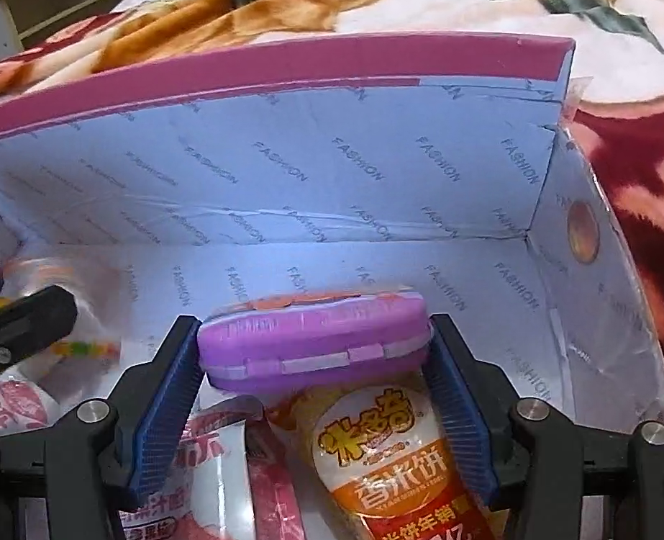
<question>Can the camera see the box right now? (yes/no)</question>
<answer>yes</answer>
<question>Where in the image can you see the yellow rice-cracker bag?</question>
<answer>(408, 510)</answer>
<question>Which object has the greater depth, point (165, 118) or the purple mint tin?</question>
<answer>point (165, 118)</answer>
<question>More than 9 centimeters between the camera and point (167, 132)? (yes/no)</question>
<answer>yes</answer>
